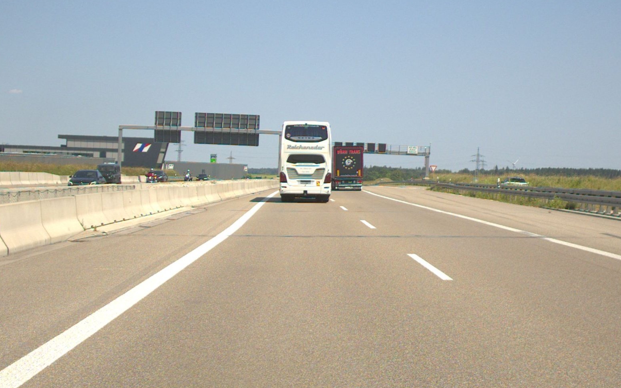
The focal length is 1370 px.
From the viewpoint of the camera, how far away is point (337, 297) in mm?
16682

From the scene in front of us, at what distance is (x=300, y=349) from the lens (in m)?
11.8

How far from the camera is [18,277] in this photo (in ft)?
62.1

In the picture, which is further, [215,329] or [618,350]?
[215,329]

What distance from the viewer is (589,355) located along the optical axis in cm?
1166

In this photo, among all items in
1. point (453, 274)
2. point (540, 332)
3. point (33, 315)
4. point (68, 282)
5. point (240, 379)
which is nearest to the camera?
point (240, 379)

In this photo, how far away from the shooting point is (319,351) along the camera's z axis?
11687 millimetres

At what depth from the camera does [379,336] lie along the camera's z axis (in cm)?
1274

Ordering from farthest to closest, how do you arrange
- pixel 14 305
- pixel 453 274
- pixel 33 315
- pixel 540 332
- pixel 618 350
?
pixel 453 274 > pixel 14 305 > pixel 33 315 > pixel 540 332 > pixel 618 350

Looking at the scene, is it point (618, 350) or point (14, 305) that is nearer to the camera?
point (618, 350)

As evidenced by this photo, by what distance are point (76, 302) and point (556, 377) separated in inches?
280

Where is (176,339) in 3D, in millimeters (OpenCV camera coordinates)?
(-1227, 1314, 12509)

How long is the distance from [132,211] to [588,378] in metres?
27.4

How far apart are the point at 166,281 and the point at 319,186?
47.1 m

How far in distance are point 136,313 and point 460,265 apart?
348 inches

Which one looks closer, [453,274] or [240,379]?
[240,379]

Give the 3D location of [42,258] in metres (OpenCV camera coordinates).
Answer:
(-4.48, 1.08, 22.96)

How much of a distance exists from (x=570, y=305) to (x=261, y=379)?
22.0 ft

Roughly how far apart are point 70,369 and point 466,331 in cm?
436

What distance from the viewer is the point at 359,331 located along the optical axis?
43.2 ft

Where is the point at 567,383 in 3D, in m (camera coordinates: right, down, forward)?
(1.90, 1.39, 10.12)

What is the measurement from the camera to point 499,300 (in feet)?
54.1

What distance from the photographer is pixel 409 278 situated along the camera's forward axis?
19676 mm
